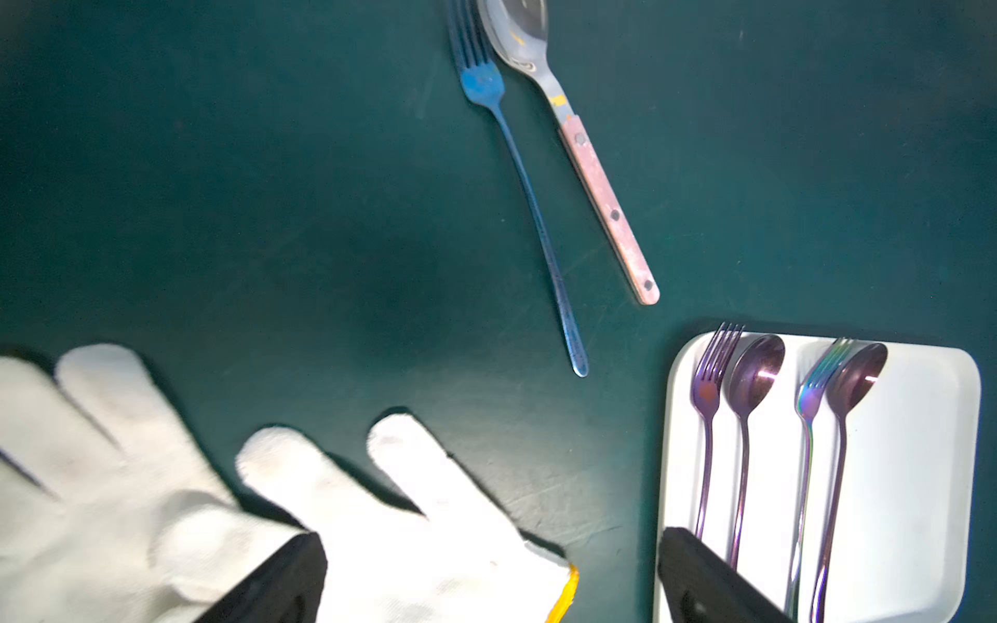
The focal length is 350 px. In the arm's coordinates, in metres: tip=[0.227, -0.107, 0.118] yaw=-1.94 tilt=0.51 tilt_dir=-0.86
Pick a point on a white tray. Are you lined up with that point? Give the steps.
White tray: pixel (901, 533)
Spot straight below the gripper: (443, 420)
Offset right in the picture ~ 0.388 m
Offset up in the picture ~ -0.114 m
Picture right, in the arm's axes = (cos(yaw), sin(yaw)) = (cos(-1.94), sin(-1.94)) = (-0.361, -0.933)
Picture up, in the arm's axes = (-sin(yaw), cos(yaw)) = (0.933, -0.361)
Move = offset right * picture right + offset up * picture up = 0.388 * (-0.361, -0.933) + (-0.114) * (0.933, -0.361) = (-0.246, -0.321) m
Goal = tip + move = (0.227, -0.107) + (-0.246, -0.321) = (-0.019, -0.428) m
Distance to move = sqrt((-0.246)**2 + (-0.321)**2) = 0.404 m
Lined up (within 0.02 m)? 0.404 >= 0.02, so no
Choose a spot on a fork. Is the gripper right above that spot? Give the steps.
Fork: pixel (483, 85)
Spot straight below the gripper: (443, 420)
Offset right in the picture ~ 0.022 m
Offset up in the picture ~ 0.179 m
Picture right, in the arm's axes = (cos(yaw), sin(yaw)) = (cos(-1.94), sin(-1.94)) = (-0.361, -0.933)
Picture up, in the arm's axes = (-sin(yaw), cos(yaw)) = (0.933, -0.361)
Move = offset right * picture right + offset up * picture up = 0.022 * (-0.361, -0.933) + 0.179 * (0.933, -0.361) = (0.159, -0.085) m
Goal = tip + move = (0.227, -0.107) + (0.159, -0.085) = (0.386, -0.192) m
Distance to move = sqrt(0.159**2 + (-0.085)**2) = 0.180 m
Lined up (within 0.02 m)? 0.180 >= 0.02, so no
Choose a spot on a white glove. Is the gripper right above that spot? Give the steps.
White glove: pixel (119, 513)
Spot straight below the gripper: (443, 420)
Offset right in the picture ~ -0.150 m
Offset up in the picture ~ -0.029 m
Picture right, in the arm's axes = (cos(yaw), sin(yaw)) = (cos(-1.94), sin(-1.94)) = (-0.361, -0.933)
Picture up, in the arm's axes = (-sin(yaw), cos(yaw)) = (0.933, -0.361)
Move = offset right * picture right + offset up * picture up = -0.150 * (-0.361, -0.933) + (-0.029) * (0.933, -0.361) = (0.027, 0.150) m
Goal = tip + move = (0.227, -0.107) + (0.027, 0.150) = (0.254, 0.043) m
Distance to move = sqrt(0.027**2 + 0.150**2) = 0.152 m
Lined up (within 0.02 m)? 0.152 >= 0.02, so no
